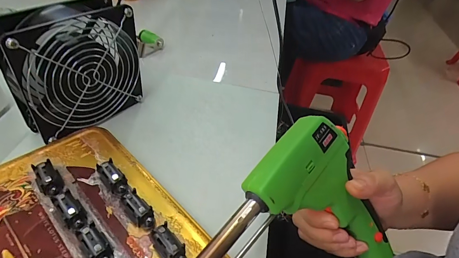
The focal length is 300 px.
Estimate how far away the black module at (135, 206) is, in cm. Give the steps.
Edges: (123, 194), (153, 227)
Real size ≈ 3.6 cm
Apparent size = √((153 − 123)² + (227 − 194)²) = 45 px
Depth = focal length × real size / apparent size = 300 × 3.6 / 45 = 24.0 cm
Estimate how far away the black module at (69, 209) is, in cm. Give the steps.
Edges: (61, 193), (81, 227)
Real size ≈ 3.1 cm
Apparent size = √((81 − 61)² + (227 − 193)²) = 39 px
Depth = focal length × real size / apparent size = 300 × 3.1 / 39 = 23.8 cm
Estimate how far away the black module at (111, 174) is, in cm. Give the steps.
Edges: (102, 162), (124, 194)
Real size ≈ 3.4 cm
Apparent size = √((124 − 102)² + (194 − 162)²) = 39 px
Depth = focal length × real size / apparent size = 300 × 3.4 / 39 = 26.2 cm
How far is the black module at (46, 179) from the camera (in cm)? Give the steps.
Edges: (41, 162), (55, 195)
Real size ≈ 3.1 cm
Apparent size = √((55 − 41)² + (195 − 162)²) = 36 px
Depth = focal length × real size / apparent size = 300 × 3.1 / 36 = 25.8 cm
